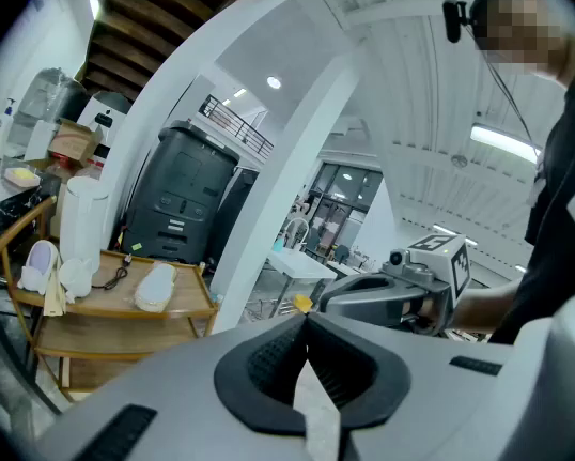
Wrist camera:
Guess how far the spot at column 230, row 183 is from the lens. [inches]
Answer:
The camera sees the spot at column 230, row 183 at a depth of 61.1in.
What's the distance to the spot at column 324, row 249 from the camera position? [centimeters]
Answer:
The range from the camera to the spot at column 324, row 249 is 585.3cm.
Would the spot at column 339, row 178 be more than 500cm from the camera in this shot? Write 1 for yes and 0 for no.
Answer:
1
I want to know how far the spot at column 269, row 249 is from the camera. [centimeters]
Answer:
The depth of the spot at column 269, row 249 is 114.1cm.
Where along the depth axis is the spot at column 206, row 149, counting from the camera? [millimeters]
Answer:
The distance between the lens and the spot at column 206, row 149 is 944mm.
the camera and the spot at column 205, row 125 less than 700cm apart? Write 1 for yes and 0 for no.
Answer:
1
